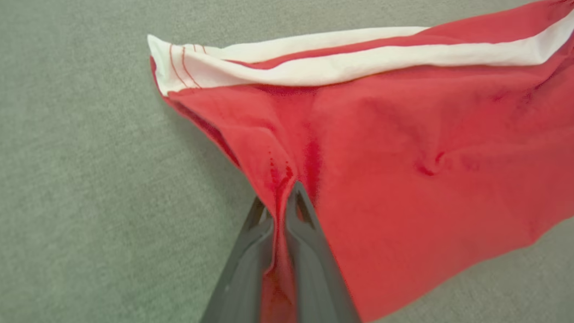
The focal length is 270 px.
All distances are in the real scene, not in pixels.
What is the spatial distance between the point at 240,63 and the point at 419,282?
16.2 cm

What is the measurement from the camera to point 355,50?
7.38 inches

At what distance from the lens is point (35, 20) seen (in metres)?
0.176

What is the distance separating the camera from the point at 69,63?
160 mm

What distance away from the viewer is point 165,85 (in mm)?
155

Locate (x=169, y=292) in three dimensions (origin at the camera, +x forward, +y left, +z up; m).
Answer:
(0.116, 0.055, -0.061)

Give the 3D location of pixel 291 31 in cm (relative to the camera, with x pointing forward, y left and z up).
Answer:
(21.1, -0.3, 9.9)

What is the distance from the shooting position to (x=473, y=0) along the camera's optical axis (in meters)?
0.301

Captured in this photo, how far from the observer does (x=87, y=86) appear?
0.155 meters

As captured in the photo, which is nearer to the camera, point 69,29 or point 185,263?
point 185,263

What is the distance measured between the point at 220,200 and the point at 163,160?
1.50 inches

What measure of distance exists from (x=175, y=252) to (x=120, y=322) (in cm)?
3.7

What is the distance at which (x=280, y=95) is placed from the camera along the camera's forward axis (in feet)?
0.532

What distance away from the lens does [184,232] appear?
12.9 cm

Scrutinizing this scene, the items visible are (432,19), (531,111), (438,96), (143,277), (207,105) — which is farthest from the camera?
(432,19)

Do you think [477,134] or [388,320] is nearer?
[388,320]

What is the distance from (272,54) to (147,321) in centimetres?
16.4

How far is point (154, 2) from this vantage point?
0.666 feet

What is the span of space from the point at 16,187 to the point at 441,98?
239mm

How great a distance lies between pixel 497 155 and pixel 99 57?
0.867 ft

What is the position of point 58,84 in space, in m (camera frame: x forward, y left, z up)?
(0.151, 0.136, 0.046)

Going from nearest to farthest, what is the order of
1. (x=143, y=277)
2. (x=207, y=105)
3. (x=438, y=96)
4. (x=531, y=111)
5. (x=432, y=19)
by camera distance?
(x=143, y=277) → (x=207, y=105) → (x=438, y=96) → (x=531, y=111) → (x=432, y=19)
